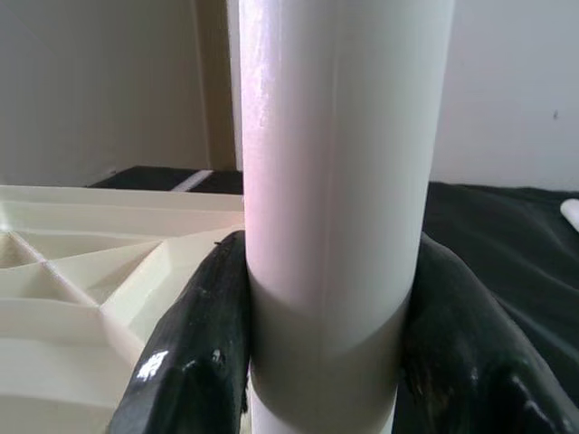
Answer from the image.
The spot at pixel (270, 227) and the spot at pixel (47, 50): which one is nearer to the camera?
=> the spot at pixel (270, 227)
How far apart are the spot at pixel (47, 50) and the spot at pixel (465, 285) in real space, point to point (m)?
=> 0.993 metres
Let me know the depth of the spot at pixel (262, 356). Use m.
=> 0.075 metres
How far from the camera would you say the spot at pixel (175, 318) is (m)?
=> 0.062 metres
